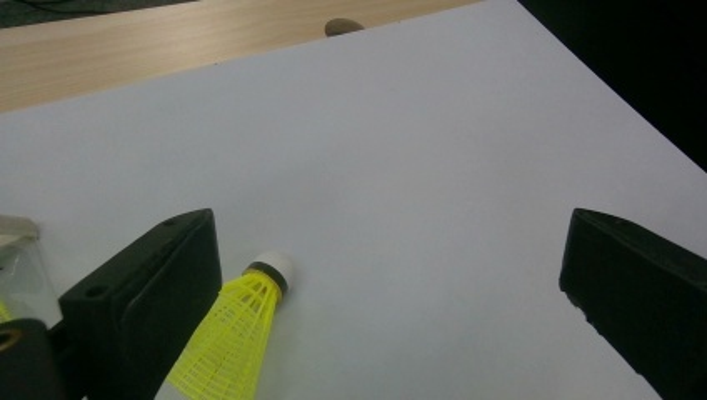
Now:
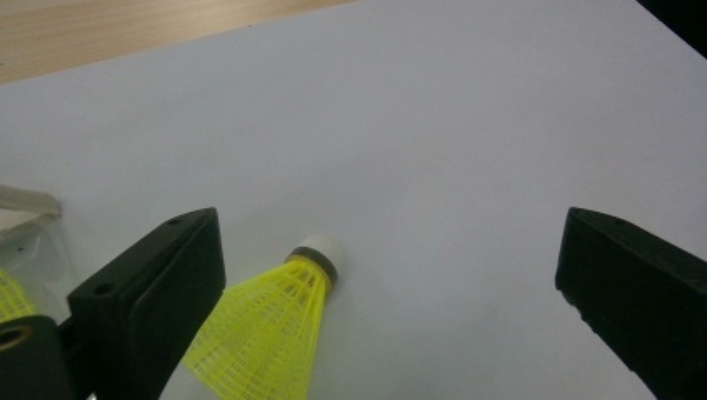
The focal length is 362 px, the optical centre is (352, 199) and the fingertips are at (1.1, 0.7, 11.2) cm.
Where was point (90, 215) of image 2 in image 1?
[66, 237]
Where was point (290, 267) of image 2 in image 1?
[246, 279]
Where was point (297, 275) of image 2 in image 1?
[251, 286]
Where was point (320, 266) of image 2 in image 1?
[272, 278]
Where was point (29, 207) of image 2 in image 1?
[10, 231]
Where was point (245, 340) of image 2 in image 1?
[206, 343]
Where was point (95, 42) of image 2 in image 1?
[71, 76]
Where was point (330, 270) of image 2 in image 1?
[281, 282]
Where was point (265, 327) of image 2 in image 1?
[224, 331]
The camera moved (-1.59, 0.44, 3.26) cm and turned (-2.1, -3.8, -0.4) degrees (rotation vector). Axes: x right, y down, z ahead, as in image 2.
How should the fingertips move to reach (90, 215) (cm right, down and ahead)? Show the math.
In image 1: (66, 237)
Lens distortion: small, but the point shifts too little to triangulate reliably
Depth ≈ 17.7 cm
Right of the camera = (x - centre x) · depth / focal length = (90 - 352) · 17.7 / 362 = -12.8 cm
Down from the camera = (y - centre y) · depth / focal length = (215 - 199) · 17.7 / 362 = 0.8 cm
From the fingertips = (right, down, depth) - fingertips = (-12.8, 0.8, 17.7) - (1.1, 0.7, 11.2) = (-13.9, 0.1, 6.5) cm
Is that point where the fingertips would close? no
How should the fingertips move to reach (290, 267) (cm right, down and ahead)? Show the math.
In image 1: (246, 279)
Lens distortion: small, but the point shifts too little to triangulate reliably
Depth ≈ 16.2 cm
Right of the camera = (x - centre x) · depth / focal length = (290 - 352) · 16.2 / 362 = -2.8 cm
Down from the camera = (y - centre y) · depth / focal length = (267 - 199) · 16.2 / 362 = 3.0 cm
From the fingertips = (right, down, depth) - fingertips = (-2.8, 3.0, 16.2) - (1.1, 0.7, 11.2) = (-3.9, 2.3, 5.0) cm
Is that point where the fingertips would close? no
